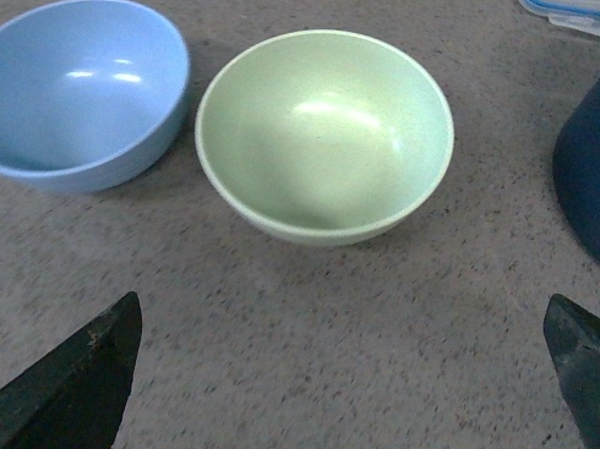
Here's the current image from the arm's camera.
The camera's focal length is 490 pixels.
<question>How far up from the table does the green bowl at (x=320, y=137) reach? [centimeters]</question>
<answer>The green bowl at (x=320, y=137) stands 5.6 cm high.</answer>
